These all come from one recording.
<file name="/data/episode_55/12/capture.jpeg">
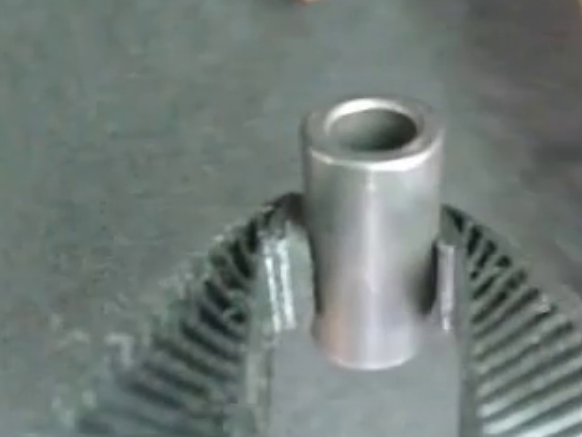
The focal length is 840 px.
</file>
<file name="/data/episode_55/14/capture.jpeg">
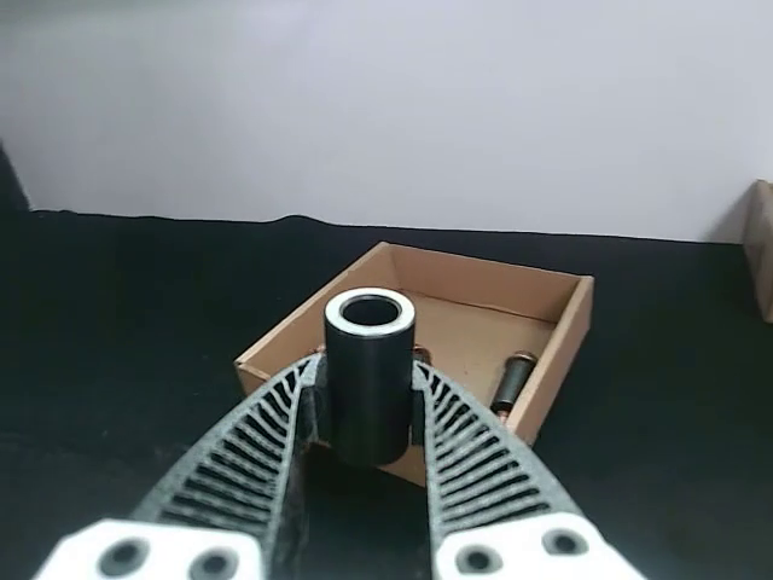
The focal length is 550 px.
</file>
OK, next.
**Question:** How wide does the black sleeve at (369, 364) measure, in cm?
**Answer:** 1.9

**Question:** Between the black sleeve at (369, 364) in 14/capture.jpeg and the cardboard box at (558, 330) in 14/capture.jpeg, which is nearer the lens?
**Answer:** black sleeve

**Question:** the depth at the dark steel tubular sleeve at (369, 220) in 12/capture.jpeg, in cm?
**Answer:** 11.8

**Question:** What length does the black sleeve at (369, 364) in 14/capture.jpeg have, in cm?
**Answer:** 4.1

